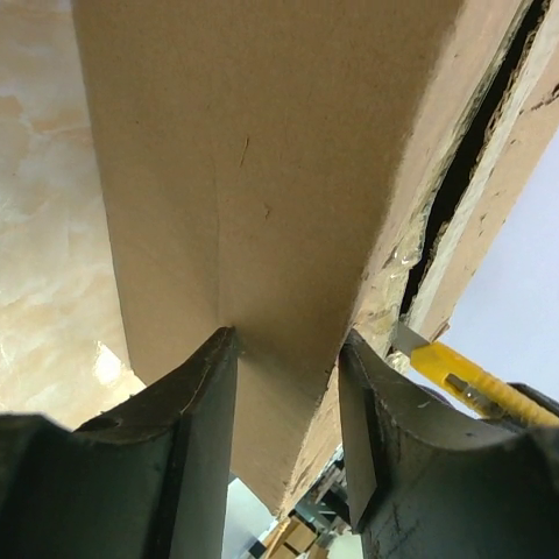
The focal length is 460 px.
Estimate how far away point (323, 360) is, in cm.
12.1
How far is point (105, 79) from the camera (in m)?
0.127
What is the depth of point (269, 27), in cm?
8.3
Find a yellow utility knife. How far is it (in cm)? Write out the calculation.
Pixel: (486, 395)
Edges: (464, 403), (484, 370)
Size in the image = √((484 − 464)² + (403 − 370)²) = 39 px
Actual size ≈ 1.7 cm
Distance from the camera = focal length × actual size / size in the image = 460 × 1.7 / 39 = 20.1 cm
